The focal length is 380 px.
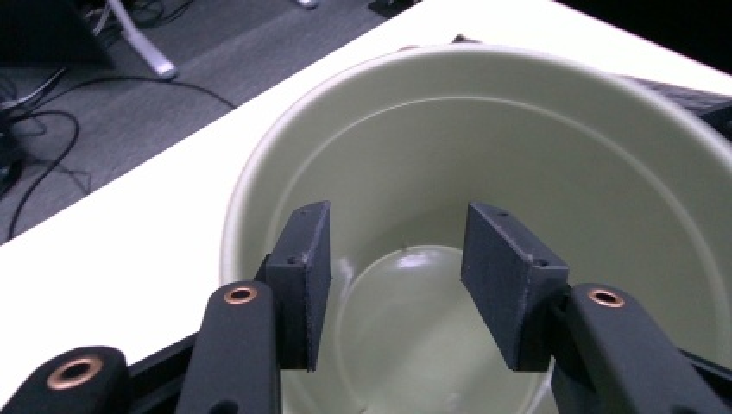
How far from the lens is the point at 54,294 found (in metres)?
0.351

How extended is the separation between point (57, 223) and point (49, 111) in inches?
63.60

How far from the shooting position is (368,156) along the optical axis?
22.2cm

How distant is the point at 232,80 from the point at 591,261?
1606 millimetres

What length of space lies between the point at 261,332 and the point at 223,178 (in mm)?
385

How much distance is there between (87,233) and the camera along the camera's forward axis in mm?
384

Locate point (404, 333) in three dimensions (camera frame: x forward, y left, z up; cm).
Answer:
(23.0, -2.4, -7.8)

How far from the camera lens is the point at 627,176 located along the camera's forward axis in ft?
0.638

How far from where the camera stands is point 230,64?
160.8 cm

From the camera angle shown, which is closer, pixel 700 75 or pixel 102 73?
pixel 700 75

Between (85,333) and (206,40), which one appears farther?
(206,40)

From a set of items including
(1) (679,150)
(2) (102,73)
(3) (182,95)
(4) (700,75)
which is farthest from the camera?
(2) (102,73)

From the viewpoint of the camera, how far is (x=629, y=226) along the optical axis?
19.6 centimetres

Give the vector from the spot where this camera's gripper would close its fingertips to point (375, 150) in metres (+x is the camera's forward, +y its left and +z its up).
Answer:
(0.109, 0.004, 0.041)

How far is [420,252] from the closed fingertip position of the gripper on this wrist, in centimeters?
14.1

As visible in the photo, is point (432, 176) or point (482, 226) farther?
point (432, 176)

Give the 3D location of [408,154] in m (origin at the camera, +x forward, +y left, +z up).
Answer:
(0.228, -0.026, 0.032)

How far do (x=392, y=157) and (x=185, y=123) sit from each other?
1492mm

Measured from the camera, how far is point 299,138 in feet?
0.638

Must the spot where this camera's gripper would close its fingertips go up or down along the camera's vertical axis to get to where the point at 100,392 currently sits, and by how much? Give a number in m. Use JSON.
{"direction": "down", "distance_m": 0.018}

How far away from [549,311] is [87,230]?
45.1cm

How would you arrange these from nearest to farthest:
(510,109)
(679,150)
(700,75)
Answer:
(679,150)
(510,109)
(700,75)

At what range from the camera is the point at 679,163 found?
0.575ft

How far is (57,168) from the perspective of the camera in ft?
4.624

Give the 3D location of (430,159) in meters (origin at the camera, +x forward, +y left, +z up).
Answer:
(0.232, -0.040, 0.029)

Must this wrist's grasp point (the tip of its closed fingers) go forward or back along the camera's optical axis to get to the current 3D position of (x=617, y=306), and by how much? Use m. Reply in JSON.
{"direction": "back", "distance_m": 0.045}

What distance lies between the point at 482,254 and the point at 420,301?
14.0cm
